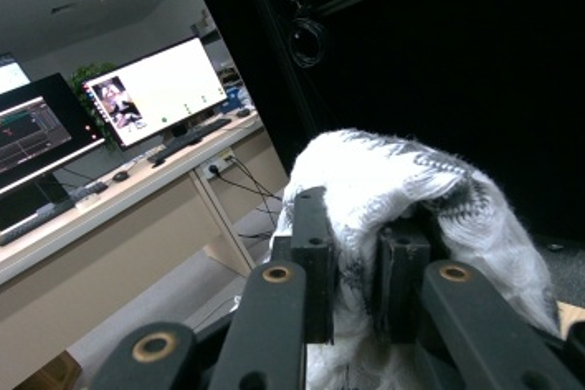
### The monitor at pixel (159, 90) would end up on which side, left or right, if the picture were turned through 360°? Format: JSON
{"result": "left"}

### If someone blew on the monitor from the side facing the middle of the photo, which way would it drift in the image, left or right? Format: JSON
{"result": "left"}

